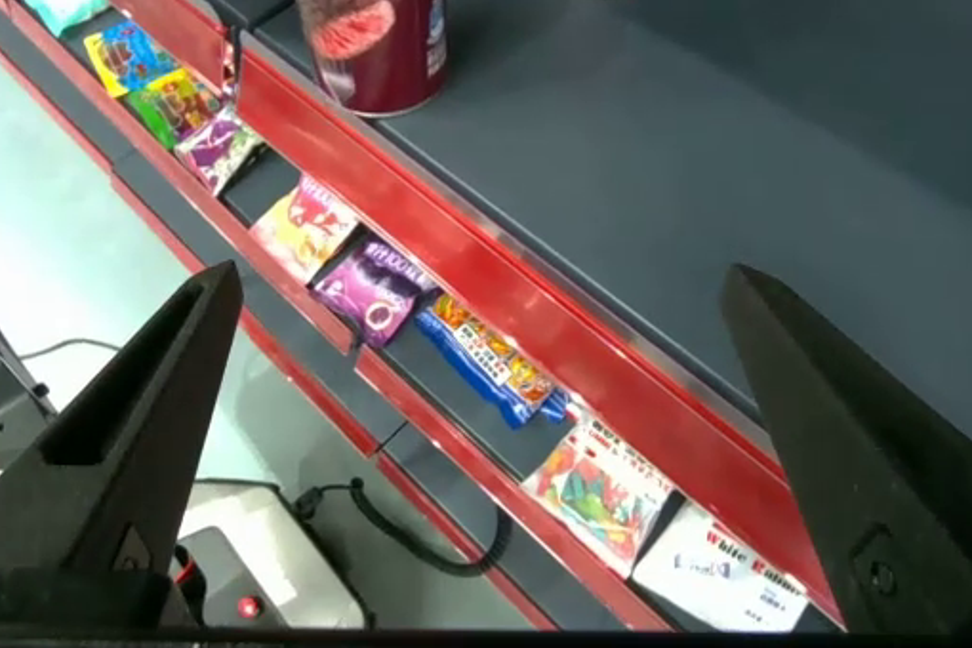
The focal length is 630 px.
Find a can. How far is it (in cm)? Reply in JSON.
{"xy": [370, 2], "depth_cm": 23.1}
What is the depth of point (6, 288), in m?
1.398
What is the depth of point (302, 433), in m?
1.142
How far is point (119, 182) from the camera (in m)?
1.363
